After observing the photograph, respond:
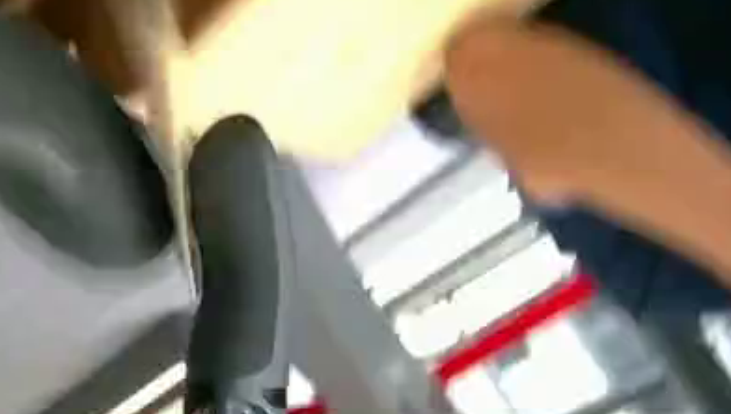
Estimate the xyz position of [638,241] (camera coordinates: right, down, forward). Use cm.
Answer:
(20.1, 2.7, 66.2)

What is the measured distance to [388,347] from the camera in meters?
1.291

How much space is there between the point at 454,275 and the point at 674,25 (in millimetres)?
3535

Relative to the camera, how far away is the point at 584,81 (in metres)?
0.560

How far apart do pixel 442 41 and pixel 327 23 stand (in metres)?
0.135

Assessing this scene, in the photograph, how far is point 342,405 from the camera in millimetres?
1209

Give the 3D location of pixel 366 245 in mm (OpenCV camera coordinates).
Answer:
(-11, 158, 3375)

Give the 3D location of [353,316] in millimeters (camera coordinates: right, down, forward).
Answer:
(-24, 171, 1278)

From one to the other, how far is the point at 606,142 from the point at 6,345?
250.3 centimetres

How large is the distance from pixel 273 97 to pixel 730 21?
0.367 meters

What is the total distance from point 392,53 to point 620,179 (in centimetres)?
16.5

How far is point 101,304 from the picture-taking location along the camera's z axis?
2.704 meters

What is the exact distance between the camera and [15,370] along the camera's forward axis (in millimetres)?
2827

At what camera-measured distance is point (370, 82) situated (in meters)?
0.578

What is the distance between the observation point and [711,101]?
25.81 inches

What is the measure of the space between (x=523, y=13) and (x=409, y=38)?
0.394ft

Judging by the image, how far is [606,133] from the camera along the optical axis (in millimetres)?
551

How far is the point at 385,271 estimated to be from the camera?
3.588m
